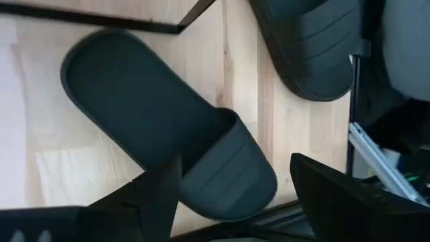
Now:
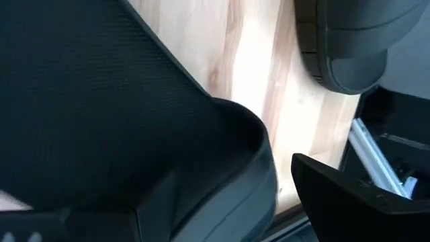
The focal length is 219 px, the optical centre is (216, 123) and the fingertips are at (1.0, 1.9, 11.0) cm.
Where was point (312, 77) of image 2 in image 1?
[293, 93]
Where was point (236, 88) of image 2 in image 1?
[236, 105]
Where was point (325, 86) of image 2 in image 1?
[305, 98]
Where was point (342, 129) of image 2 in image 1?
[339, 131]
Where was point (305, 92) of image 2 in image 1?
[292, 104]
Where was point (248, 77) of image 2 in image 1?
[243, 98]
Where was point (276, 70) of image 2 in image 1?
[263, 92]
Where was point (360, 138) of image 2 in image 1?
[358, 138]
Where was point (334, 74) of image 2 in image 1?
[305, 88]
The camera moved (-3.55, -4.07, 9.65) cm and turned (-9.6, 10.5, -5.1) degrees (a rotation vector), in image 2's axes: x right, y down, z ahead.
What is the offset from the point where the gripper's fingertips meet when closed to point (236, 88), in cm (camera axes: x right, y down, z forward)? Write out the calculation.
Match in image 1: (236, 105)
Lens distortion: small
With the camera's turn undone = (236, 105) rotated by (9.6, -10.5, 5.1) degrees = (199, 67)
Disparity in x = 199 - 236 = -37 px
Pixels from centre = 199 - 216 = -17 px
Depth = (focal length × move right - pixels from centre × move ahead) / disparity = (219 × (-3.55) - (-17) × 9.65) / (-37) = (-777.45 - (-164.05)) / (-37) = -613.4 / (-37) = 16.6 cm
Right of the camera = (x - centre x) × depth / focal length = (236 - 216) × 16.6 / 219 = 1.5 cm
Down from the camera = (y - centre y) × depth / focal length = (88 - 123) × 16.6 / 219 = -2.7 cm
From the fingertips = (right, down, depth) - fingertips = (1.5, -2.7, 16.6) - (1.0, 1.9, 11.0) = (0.5, -4.6, 5.6) cm
Between the fingers? no
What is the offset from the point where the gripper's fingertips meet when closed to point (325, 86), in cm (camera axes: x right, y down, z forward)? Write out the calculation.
Match in image 1: (305, 98)
Lens distortion: small
With the camera's turn undone = (305, 98) rotated by (9.6, -10.5, 5.1) degrees = (266, 68)
Disparity in x = 266 - 325 = -59 px
Pixels from centre = 266 - 216 = 50 px
Depth = (focal length × move right - pixels from centre × move ahead) / disparity = (219 × (-3.55) - 50 × 9.65) / (-59) = (-777.45 - 482.5) / (-59) = -1259.95 / (-59) = 21.4 cm
Right of the camera = (x - centre x) × depth / focal length = (325 - 216) × 21.4 / 219 = 10.7 cm
Down from the camera = (y - centre y) × depth / focal length = (86 - 123) × 21.4 / 219 = -3.6 cm
From the fingertips = (right, down, depth) - fingertips = (10.7, -3.6, 21.4) - (1.0, 1.9, 11.0) = (9.7, -5.5, 10.4) cm
Between the fingers? no
